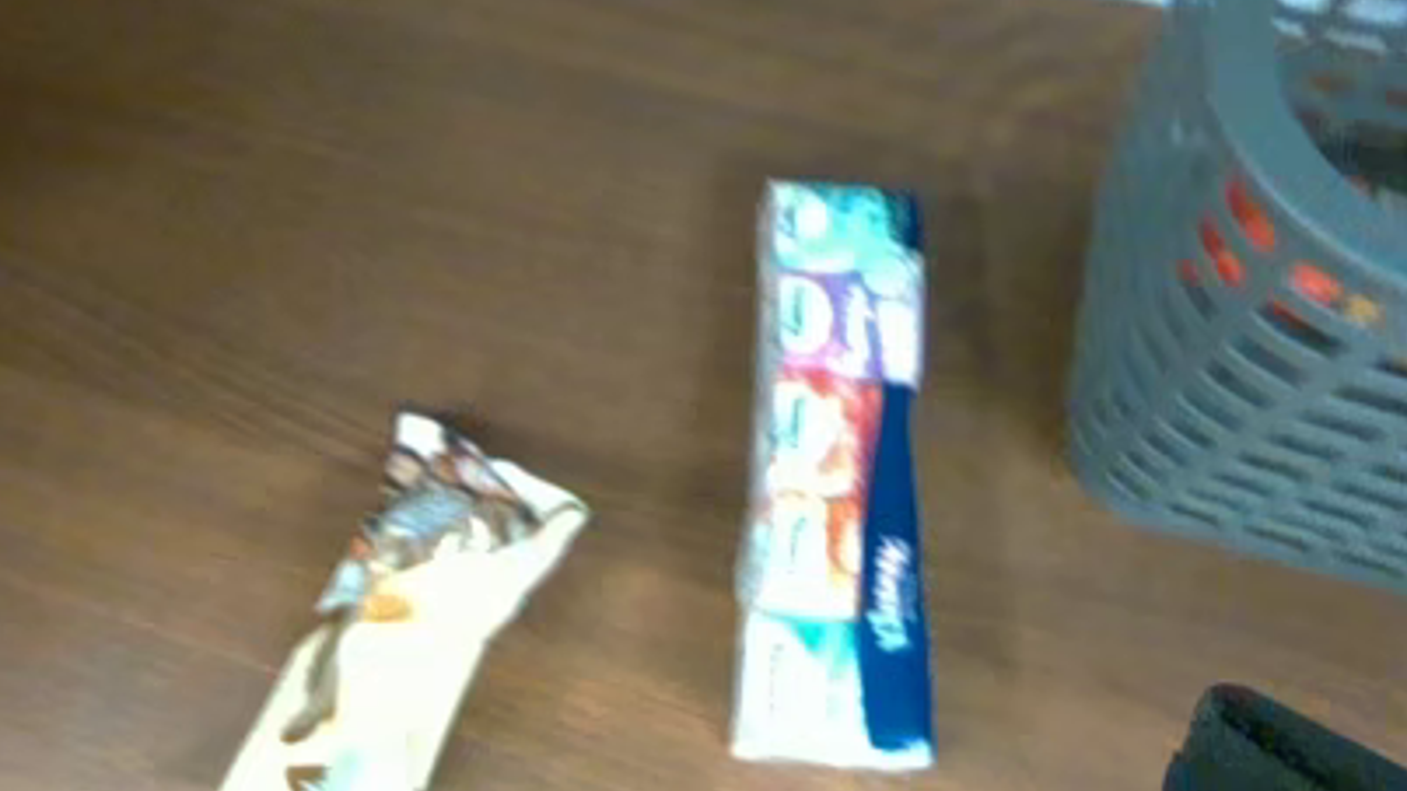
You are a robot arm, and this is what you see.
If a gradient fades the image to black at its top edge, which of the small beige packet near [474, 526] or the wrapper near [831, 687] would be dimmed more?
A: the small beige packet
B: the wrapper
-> A
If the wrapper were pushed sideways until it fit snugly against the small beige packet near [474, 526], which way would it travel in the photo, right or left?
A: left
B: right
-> A
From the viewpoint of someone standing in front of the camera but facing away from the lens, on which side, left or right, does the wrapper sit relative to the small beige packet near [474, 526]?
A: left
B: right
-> B
